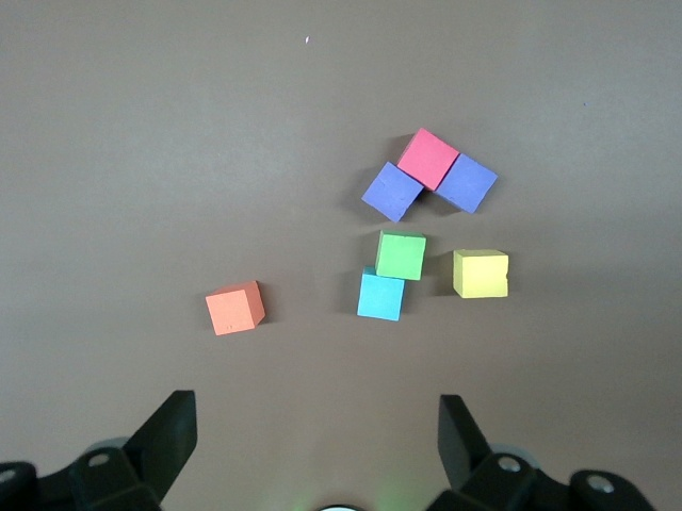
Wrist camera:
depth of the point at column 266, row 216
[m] 0.629 meters.
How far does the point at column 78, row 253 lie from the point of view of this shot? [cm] 65.5 centimeters.
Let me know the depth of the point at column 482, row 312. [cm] 63.9 centimeters.
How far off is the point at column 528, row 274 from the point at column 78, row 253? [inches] 27.8 inches.
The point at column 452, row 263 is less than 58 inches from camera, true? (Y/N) Y.
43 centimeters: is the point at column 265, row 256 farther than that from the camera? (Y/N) Y.
